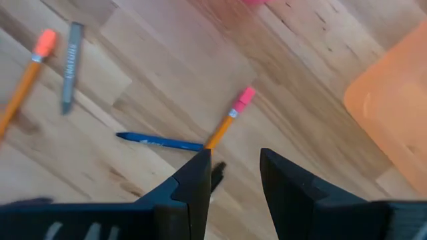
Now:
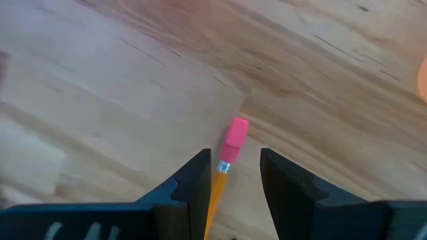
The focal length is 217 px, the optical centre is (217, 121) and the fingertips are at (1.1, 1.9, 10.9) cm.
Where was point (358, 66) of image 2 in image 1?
[320, 80]
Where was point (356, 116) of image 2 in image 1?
[312, 107]
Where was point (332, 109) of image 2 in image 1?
[301, 99]
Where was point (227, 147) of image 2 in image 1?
[239, 101]
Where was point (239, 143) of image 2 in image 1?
[246, 101]
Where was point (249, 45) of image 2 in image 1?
[267, 49]
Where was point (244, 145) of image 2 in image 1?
[249, 106]
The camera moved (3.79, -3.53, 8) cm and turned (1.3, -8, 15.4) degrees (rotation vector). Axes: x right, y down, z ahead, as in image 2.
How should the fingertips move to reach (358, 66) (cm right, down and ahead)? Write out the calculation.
Match in image 1: (320, 80)
Lens distortion: small
With the camera's turn undone = (320, 80) rotated by (-1.3, 8, -15.4) degrees = (343, 50)
Disparity in y = 50 - 66 = -16 px
Pixels from centre = 50 - 121 = -71 px
Depth = (focal length * move down - pixels from centre * move ahead) / disparity = (217 * (-3.53) - (-71) * 8) / (-16) = (-766.01 - (-568)) / (-16) = -198.01 / (-16) = 12.4 cm
Right of the camera = (x - centre x) * depth / focal length = (358 - 217) * 12.4 / 217 = 8.1 cm
Down from the camera = (y - centre y) * depth / focal length = (66 - 121) * 12.4 / 217 = -3.1 cm
Offset = (right, down, depth) - fingertips = (8.1, -3.1, 12.4) - (1.1, 1.9, 10.9) = (7.0, -5.0, 1.5) cm
Between the fingers? no
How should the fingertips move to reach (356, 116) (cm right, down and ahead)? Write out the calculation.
Match in image 1: (312, 107)
Lens distortion: small
With the camera's turn undone = (312, 107) rotated by (-1.3, 8, -15.4) degrees = (343, 80)
Disparity in y = 80 - 116 = -36 px
Pixels from centre = 80 - 121 = -41 px
Depth = (focal length * move down - pixels from centre * move ahead) / disparity = (217 * (-3.53) - (-41) * 8) / (-36) = (-766.01 - (-328)) / (-36) = -438.01 / (-36) = 12.2 cm
Right of the camera = (x - centre x) * depth / focal length = (356 - 217) * 12.2 / 217 = 7.8 cm
Down from the camera = (y - centre y) * depth / focal length = (116 - 121) * 12.2 / 217 = -0.3 cm
Offset = (right, down, depth) - fingertips = (7.8, -0.3, 12.2) - (1.1, 1.9, 10.9) = (6.7, -2.2, 1.3) cm
Between the fingers? no
